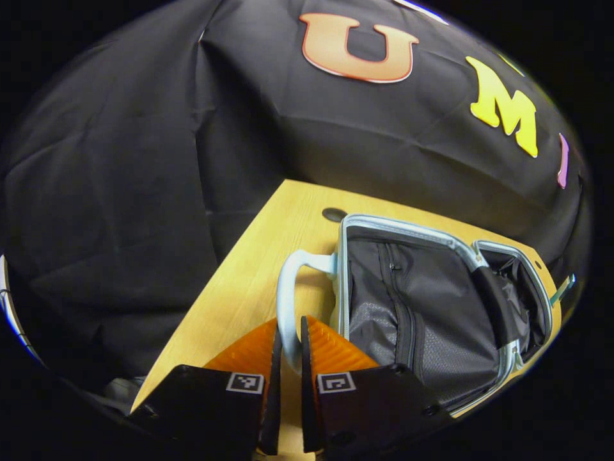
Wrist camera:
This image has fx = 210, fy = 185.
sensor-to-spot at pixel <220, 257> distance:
71 centimetres
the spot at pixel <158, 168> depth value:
41 centimetres
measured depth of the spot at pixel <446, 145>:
37 centimetres
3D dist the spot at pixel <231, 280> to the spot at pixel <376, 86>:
50 centimetres
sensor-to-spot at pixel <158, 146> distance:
38 centimetres
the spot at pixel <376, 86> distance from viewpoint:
33 centimetres
